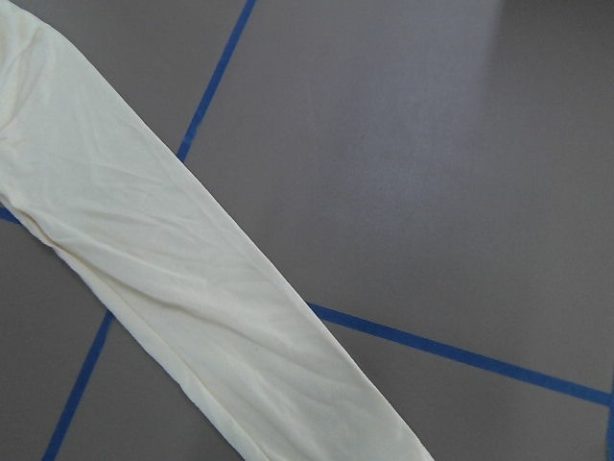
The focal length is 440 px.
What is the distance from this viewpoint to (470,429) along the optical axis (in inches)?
13.20

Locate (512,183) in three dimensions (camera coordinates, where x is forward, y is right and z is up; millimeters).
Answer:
(392, 181, 40)

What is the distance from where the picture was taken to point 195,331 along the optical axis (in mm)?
364

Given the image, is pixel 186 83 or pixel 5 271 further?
pixel 186 83

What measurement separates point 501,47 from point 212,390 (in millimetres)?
413

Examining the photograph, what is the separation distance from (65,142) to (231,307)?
9.02 inches

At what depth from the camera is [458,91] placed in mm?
422

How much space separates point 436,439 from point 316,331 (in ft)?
0.394

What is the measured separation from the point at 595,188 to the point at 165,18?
44.6 centimetres

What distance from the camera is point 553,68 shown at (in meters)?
0.425

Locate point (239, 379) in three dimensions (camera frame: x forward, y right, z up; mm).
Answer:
(351, -54, -119)

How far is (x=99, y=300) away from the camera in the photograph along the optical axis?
37.6 cm

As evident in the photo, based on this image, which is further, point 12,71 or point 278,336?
point 12,71

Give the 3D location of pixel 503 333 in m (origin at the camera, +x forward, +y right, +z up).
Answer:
(0.355, 0.156, -0.084)

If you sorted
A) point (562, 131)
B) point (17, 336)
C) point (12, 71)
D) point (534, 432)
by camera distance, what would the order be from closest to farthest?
1. point (534, 432)
2. point (17, 336)
3. point (562, 131)
4. point (12, 71)

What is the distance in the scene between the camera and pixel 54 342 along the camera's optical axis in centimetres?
36.6

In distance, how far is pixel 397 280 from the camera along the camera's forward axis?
1.217 ft

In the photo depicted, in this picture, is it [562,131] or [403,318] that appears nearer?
[403,318]

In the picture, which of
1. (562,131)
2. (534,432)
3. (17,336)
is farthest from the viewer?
(562,131)

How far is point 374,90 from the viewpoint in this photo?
16.77 inches

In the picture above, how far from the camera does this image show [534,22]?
17.39 inches

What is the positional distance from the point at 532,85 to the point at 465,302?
0.723 ft

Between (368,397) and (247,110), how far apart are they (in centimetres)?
27.7
